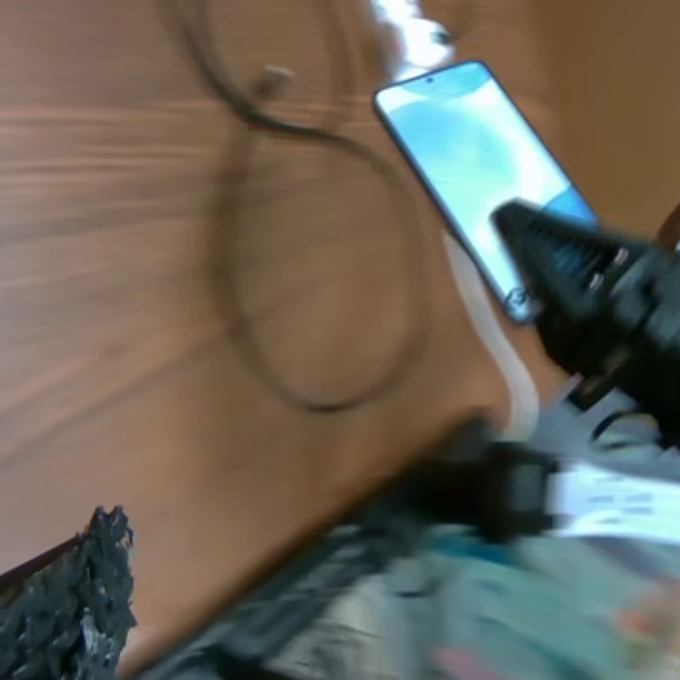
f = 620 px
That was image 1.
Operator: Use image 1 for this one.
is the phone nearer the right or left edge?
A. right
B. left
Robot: A.
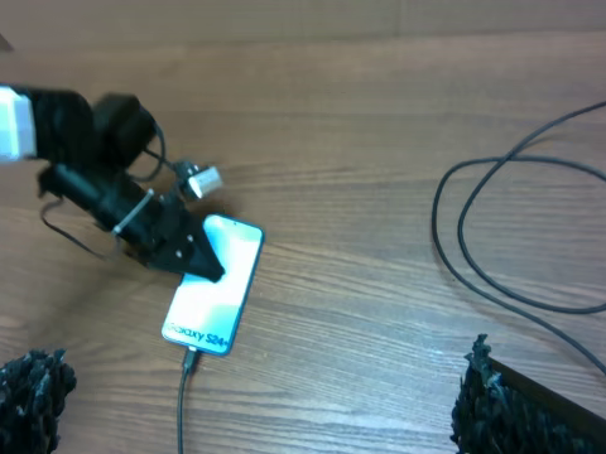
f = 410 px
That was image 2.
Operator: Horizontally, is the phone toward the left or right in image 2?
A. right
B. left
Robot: B.
